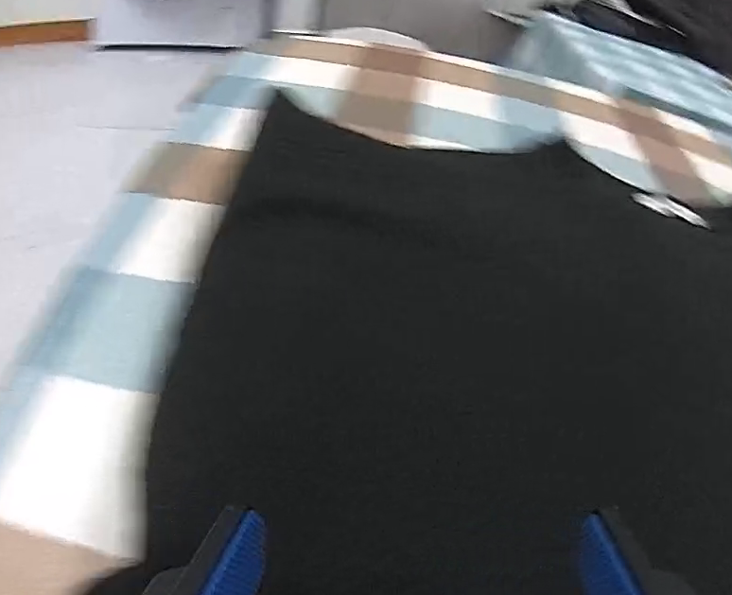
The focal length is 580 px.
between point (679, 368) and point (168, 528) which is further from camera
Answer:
point (679, 368)
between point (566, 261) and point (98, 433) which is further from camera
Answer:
point (566, 261)
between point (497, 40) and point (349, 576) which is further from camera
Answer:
point (497, 40)
